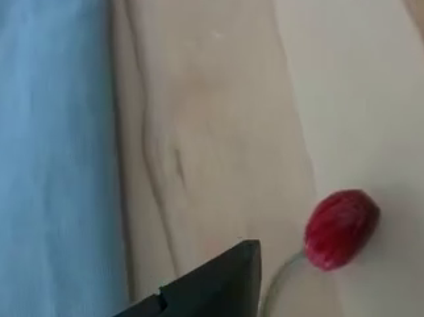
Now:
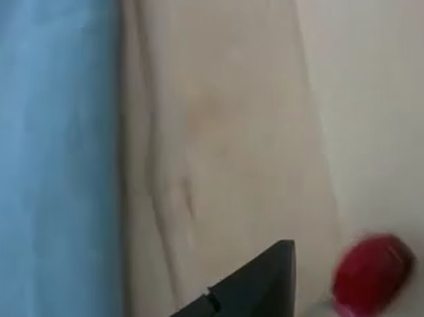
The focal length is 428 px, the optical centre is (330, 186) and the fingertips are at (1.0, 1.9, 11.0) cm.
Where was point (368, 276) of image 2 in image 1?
[338, 227]
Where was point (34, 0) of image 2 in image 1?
out of view
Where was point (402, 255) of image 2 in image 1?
[367, 207]
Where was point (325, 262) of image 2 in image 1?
[302, 217]
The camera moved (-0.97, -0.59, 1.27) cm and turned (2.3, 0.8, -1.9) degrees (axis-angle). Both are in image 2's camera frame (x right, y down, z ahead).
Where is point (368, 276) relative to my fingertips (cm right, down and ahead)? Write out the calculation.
Match in image 1: (338, 227)
Lens distortion: small
With the camera's turn undone = (338, 227) rotated by (-2.3, -0.8, 1.9) degrees = (330, 245)
Parallax in x = 330 − 368 = -38 px
Pixels from centre = 330 − 330 = 0 px
Depth = (focal length × move right − pixels from centre × move ahead) / parallax = (428 × (-0.97) − 0 × 1.27) / (-38) = (-415.16 − 0) / (-38) = -415.16 / (-38) = 10.9 cm
Right of the camera = (x − centre x) × depth / focal length = (368 − 330) × 10.9 / 428 = 1.0 cm
Down from the camera = (y − centre y) × depth / focal length = (276 − 186) × 10.9 / 428 = 2.3 cm
From the fingertips = (right, down, depth) − fingertips = (1.0, 2.3, 10.9) − (1.0, 1.9, 11.0) = (0.0, 0.4, -0.1) cm
Between the fingers? yes
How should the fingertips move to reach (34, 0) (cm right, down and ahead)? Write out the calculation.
Match in image 1: out of view, so can't triangulate
Estimated depth ≈ 15.0 cm
Right of the camera ≈ -10.5 cm
Down from the camera ≈ -6.6 cm
From the fingertips = (right, down, depth) − fingertips = (-10.5, -6.6, 15.0) − (1.0, 1.9, 11.0) = (-11.5, -8.5, 4.0) cm
Between the fingers? no
